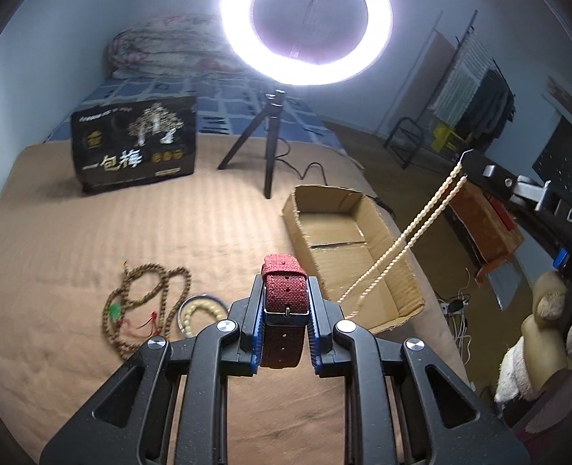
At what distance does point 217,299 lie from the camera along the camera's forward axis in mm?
285

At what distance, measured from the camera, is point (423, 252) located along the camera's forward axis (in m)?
1.073

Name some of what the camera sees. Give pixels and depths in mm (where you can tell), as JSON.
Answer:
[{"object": "lit ring light", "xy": [308, 38]}, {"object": "cream bead necklace", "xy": [405, 246]}, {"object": "black tripod", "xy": [269, 138], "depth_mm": 396}, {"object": "bangle", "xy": [200, 309]}, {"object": "soft toy", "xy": [539, 332]}, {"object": "red woven watch strap", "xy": [285, 294], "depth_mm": 98}]

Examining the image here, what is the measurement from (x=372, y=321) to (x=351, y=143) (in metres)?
1.629

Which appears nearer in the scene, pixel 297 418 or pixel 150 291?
pixel 297 418

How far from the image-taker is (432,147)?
1753 millimetres

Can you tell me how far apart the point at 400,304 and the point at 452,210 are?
4.909 feet

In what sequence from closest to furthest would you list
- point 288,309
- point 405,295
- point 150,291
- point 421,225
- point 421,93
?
point 288,309 → point 150,291 → point 405,295 → point 421,225 → point 421,93

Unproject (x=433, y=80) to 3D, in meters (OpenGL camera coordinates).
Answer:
(1.492, 1.505, -1.547)

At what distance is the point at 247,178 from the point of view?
0.462 m

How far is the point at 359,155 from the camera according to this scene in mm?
1545

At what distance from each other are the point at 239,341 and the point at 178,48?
1.142 m

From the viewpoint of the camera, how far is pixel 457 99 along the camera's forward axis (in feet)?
4.319

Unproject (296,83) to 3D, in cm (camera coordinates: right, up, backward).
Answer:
(1.7, 24.6, -32.2)

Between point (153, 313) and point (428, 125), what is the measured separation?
8.699 ft

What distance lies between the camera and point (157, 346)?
65mm

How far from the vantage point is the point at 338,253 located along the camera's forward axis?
39.8 centimetres
